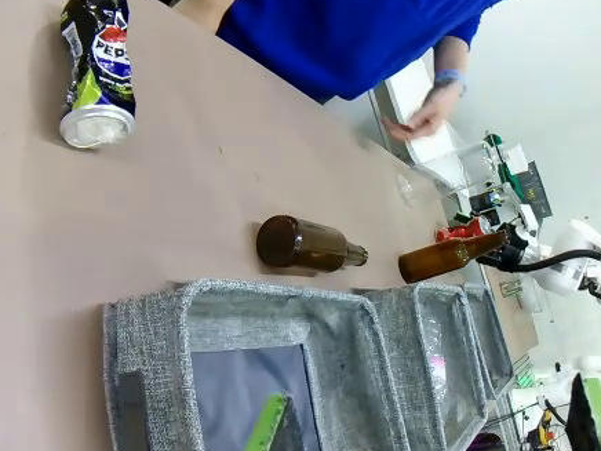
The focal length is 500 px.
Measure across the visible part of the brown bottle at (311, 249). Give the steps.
Physical size ≈ 4.8 cm
Edges: (310, 268), (314, 224)
Size in pixels = √((314 - 310)² + (268 - 224)²) = 44 px
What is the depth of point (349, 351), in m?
0.522
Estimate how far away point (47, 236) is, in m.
0.294
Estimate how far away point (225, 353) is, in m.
0.409
